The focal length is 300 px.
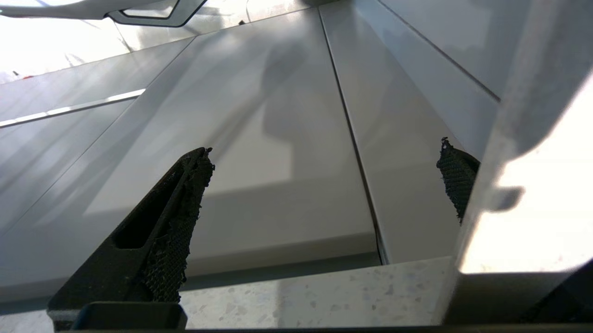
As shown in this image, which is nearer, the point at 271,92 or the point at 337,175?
the point at 337,175

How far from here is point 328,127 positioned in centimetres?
26.9

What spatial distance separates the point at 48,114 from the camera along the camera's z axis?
0.488m

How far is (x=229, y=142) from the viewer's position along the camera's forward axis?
0.934 feet

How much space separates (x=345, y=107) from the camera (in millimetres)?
293

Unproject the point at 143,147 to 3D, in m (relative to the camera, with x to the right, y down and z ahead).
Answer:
(-0.160, -0.022, 0.313)

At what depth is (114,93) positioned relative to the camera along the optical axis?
1.619ft

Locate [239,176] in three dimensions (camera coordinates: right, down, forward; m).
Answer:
(-0.045, 0.007, 0.239)

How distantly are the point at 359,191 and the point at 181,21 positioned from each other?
55.4cm

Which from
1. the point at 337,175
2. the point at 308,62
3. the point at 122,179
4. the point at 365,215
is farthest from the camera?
the point at 308,62

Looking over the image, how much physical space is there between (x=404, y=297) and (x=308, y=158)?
0.139 metres

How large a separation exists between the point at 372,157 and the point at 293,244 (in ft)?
0.303

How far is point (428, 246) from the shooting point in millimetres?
156

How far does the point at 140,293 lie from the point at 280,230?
123mm

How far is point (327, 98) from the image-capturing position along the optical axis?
31.1 centimetres

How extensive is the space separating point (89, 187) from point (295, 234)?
212 millimetres

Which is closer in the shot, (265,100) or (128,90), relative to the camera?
(265,100)

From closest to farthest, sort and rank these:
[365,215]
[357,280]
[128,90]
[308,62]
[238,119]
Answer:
[357,280]
[365,215]
[238,119]
[308,62]
[128,90]

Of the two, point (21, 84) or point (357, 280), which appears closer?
point (357, 280)

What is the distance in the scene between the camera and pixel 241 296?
0.133 m

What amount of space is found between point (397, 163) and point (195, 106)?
0.862ft

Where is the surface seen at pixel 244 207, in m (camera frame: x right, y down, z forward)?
(-0.036, 0.027, 0.210)

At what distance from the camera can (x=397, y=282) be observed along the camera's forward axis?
12.3 cm
